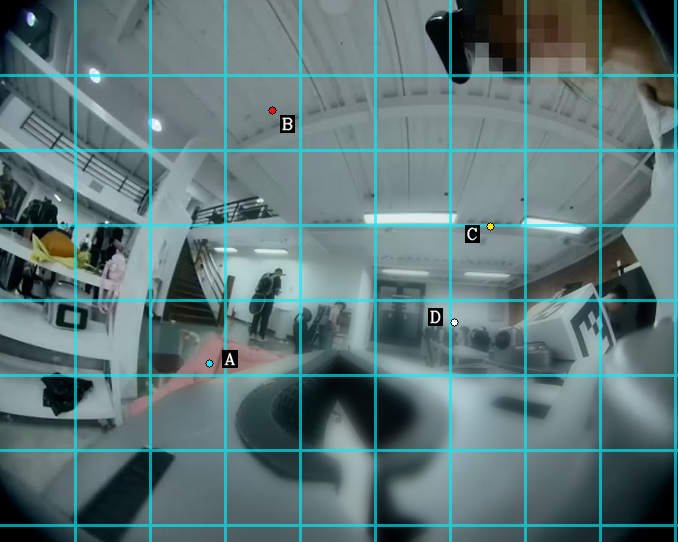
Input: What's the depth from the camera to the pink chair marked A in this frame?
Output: 0.82 metres
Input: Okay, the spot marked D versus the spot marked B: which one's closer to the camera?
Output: the spot marked B
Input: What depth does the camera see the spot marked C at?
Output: 2.36 metres
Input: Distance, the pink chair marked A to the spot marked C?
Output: 3.85 metres
